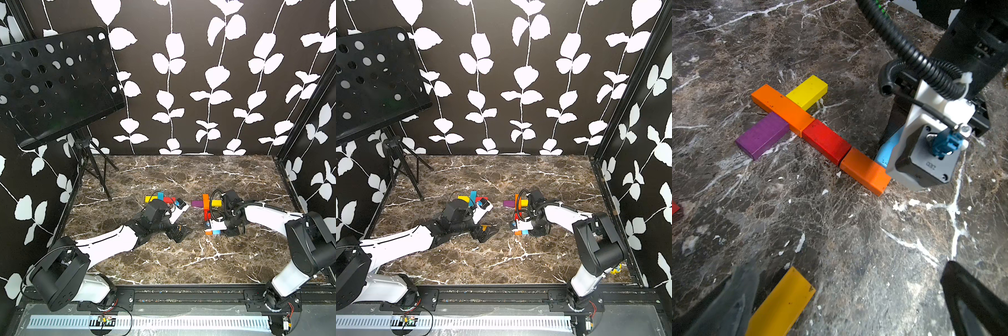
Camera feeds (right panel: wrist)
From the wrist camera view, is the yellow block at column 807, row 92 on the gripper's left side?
Yes.
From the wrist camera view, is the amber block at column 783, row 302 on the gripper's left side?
Yes.
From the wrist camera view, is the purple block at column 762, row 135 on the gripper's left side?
Yes.
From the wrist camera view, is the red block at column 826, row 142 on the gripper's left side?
Yes.
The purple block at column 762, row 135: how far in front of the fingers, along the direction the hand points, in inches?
6.2in.
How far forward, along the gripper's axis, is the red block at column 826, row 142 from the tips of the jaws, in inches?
6.4in.
